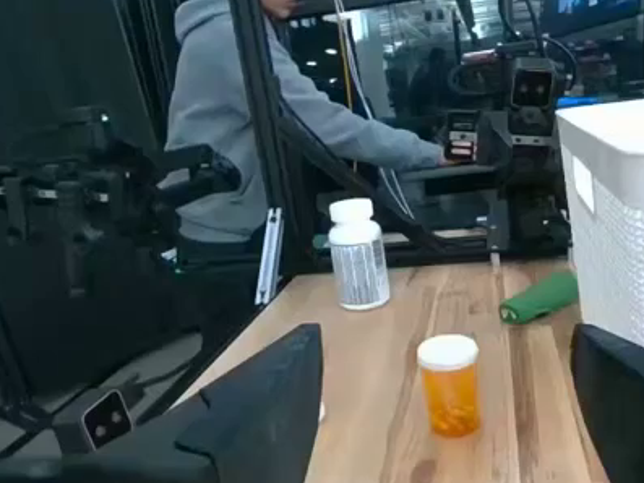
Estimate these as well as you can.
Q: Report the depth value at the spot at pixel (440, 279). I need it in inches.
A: 27.6 inches.
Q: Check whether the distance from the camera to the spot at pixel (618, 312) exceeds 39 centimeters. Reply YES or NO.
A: NO.
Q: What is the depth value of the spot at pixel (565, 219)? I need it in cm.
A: 70.9 centimeters.
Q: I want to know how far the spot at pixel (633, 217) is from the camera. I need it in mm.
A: 208 millimeters.
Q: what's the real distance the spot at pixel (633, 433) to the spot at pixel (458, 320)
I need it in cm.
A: 51.2 centimeters.
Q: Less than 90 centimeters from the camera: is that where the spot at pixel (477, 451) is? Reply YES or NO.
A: YES.
